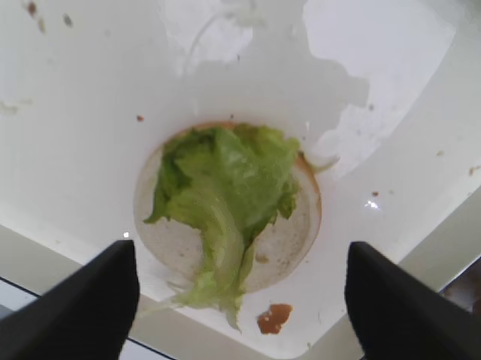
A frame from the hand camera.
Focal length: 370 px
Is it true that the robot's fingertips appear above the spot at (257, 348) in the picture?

yes

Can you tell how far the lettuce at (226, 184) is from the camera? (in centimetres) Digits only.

14.7

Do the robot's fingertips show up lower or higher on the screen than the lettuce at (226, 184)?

lower

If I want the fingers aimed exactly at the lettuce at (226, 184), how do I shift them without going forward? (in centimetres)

left 0.6; up 1.5

